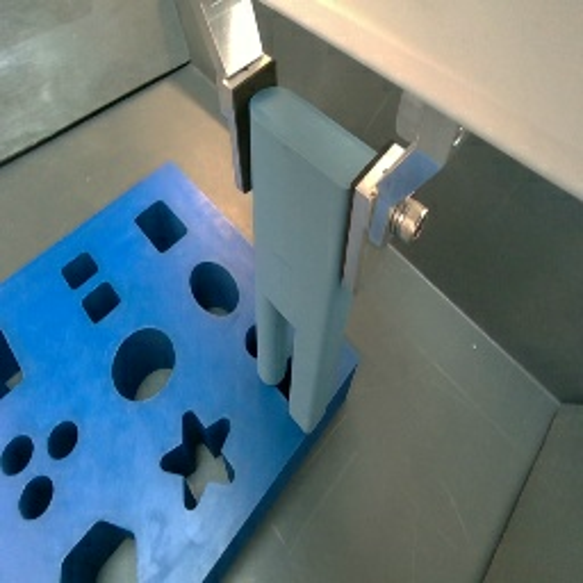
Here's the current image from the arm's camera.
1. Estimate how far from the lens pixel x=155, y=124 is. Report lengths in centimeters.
44.8
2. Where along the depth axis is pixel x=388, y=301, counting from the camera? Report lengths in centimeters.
34.2
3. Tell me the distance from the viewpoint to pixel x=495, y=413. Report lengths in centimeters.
29.6
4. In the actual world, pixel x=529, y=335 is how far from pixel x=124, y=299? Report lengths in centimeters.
33.6
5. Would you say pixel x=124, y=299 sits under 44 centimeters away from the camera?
Yes.
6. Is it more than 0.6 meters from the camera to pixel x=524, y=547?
No.
